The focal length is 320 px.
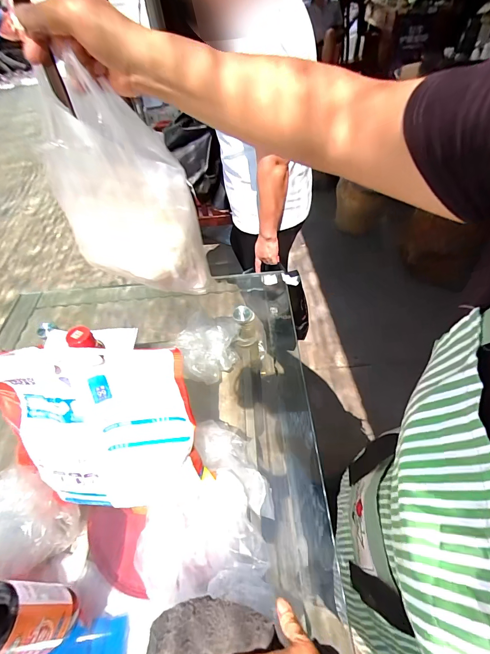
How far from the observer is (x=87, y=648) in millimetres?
505

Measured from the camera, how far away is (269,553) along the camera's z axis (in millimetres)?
1130

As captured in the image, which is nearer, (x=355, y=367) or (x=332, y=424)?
(x=332, y=424)

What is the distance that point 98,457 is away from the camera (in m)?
0.467

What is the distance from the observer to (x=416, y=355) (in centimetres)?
149.2

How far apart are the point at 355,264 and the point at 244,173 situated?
1.188 meters

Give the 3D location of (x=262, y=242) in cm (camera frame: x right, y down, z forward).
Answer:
(5.7, -27.6, 106.0)

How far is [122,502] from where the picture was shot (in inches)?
19.79

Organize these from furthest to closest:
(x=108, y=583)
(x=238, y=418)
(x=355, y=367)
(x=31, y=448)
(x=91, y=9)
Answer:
(x=355, y=367) > (x=238, y=418) > (x=108, y=583) > (x=31, y=448) > (x=91, y=9)

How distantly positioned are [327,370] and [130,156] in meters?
1.329

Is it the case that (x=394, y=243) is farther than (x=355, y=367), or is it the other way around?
(x=394, y=243)

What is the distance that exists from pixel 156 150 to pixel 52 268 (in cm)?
245.4

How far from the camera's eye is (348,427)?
1374mm

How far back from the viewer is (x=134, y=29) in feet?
0.991

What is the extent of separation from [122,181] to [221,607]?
0.572 meters

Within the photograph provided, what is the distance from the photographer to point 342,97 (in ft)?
0.970

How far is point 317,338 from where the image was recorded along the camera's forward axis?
1668mm

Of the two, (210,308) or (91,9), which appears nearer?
(91,9)

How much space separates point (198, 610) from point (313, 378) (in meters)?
1.185

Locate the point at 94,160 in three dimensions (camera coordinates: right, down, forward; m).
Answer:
(-0.184, -0.203, 0.395)

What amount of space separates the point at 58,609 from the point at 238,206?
1.054 metres

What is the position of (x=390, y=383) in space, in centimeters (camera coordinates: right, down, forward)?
(64.8, 25.3, 144.3)

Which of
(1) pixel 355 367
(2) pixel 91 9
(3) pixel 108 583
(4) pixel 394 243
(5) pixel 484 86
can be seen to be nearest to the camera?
(5) pixel 484 86
